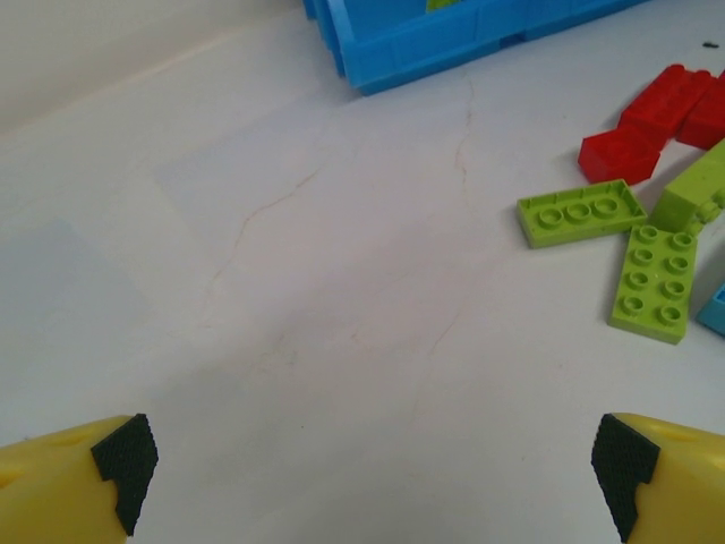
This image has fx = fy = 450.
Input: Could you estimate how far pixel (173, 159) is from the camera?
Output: 383 mm
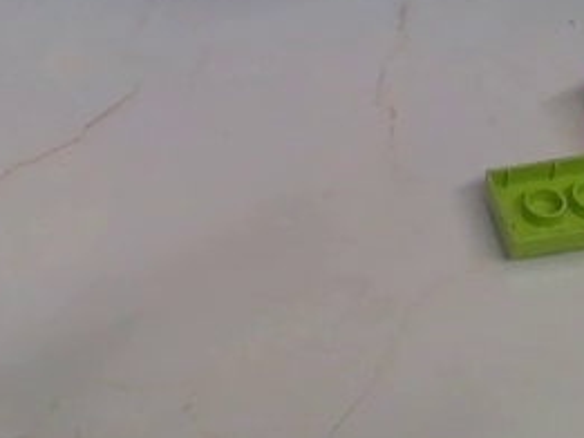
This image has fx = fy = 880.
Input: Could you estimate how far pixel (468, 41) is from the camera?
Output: 367 mm
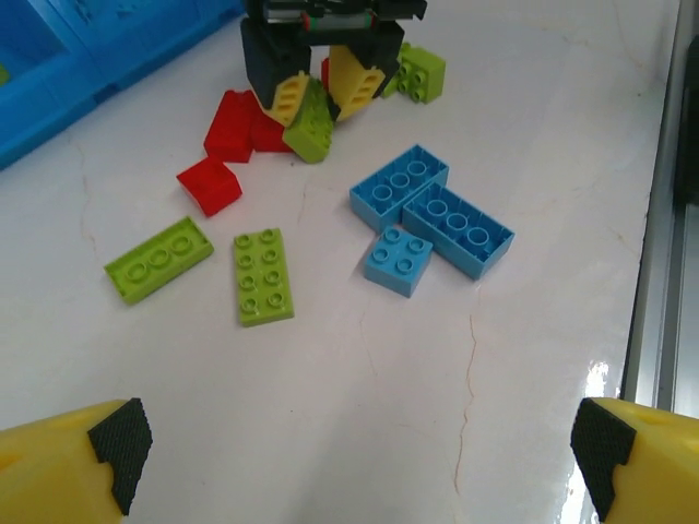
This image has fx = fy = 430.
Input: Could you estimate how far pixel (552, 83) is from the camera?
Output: 366 mm
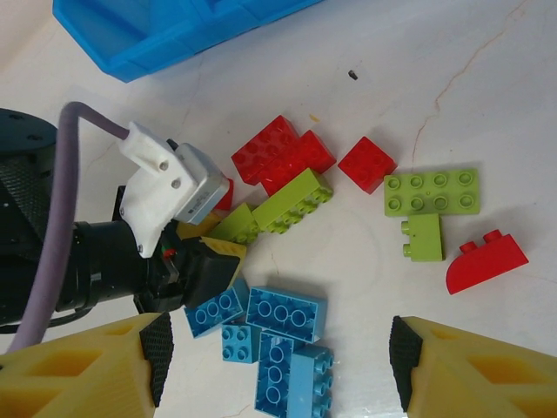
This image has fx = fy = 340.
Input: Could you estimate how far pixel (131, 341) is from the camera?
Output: 73 mm
